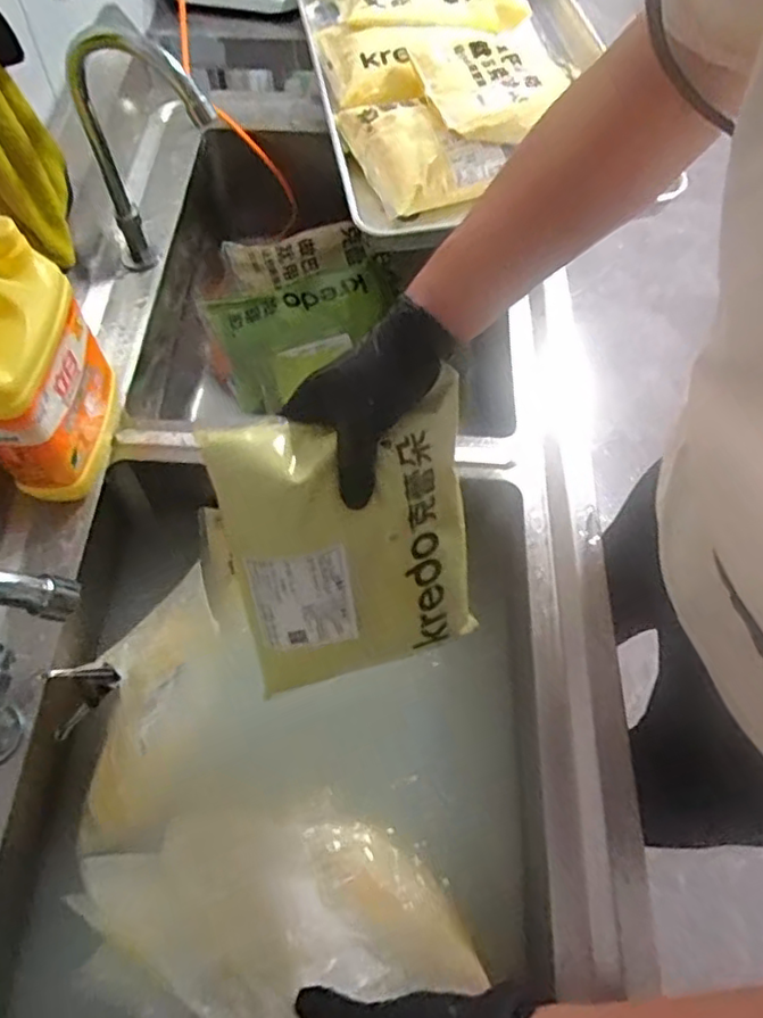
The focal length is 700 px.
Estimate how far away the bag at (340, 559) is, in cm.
54.3
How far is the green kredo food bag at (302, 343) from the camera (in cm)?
94.6
